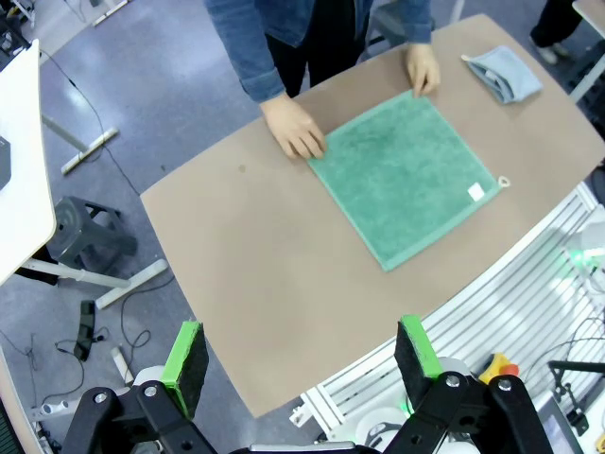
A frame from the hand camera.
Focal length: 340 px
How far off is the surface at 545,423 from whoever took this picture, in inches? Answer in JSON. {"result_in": 24.4}
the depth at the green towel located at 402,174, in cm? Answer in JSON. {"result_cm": 73.8}
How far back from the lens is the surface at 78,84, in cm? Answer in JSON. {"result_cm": 211.6}
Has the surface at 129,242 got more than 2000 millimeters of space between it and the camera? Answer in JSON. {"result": false}
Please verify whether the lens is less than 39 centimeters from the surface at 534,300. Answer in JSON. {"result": false}
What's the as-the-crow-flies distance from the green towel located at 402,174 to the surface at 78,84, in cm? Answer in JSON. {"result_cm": 261.5}
